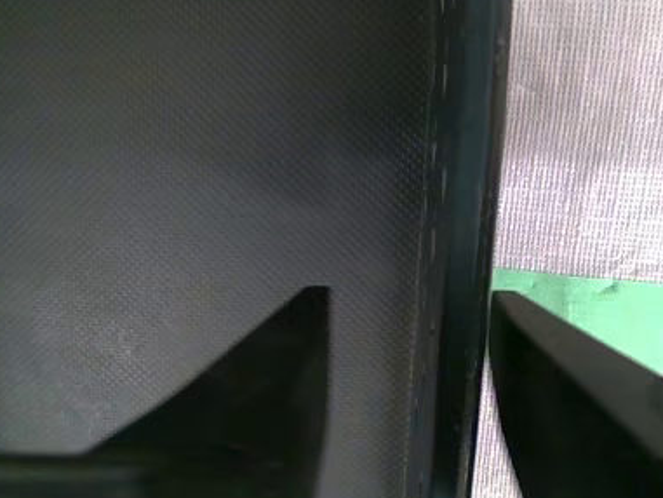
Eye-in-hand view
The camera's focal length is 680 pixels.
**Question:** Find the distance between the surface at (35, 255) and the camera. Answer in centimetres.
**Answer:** approximately 14.6 centimetres

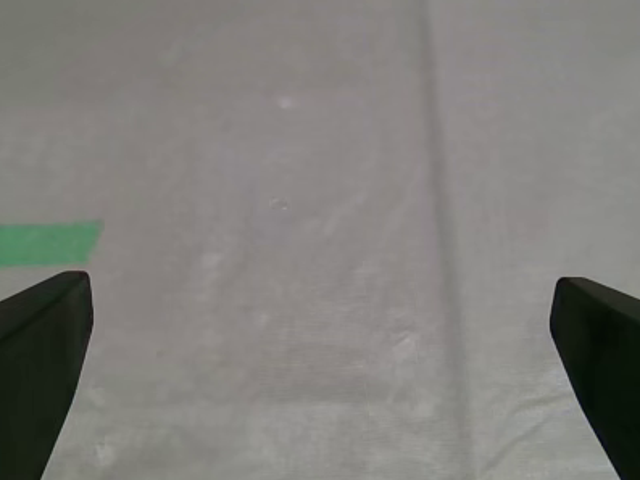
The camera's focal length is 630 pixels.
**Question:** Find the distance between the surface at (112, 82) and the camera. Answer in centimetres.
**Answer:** approximately 28.5 centimetres

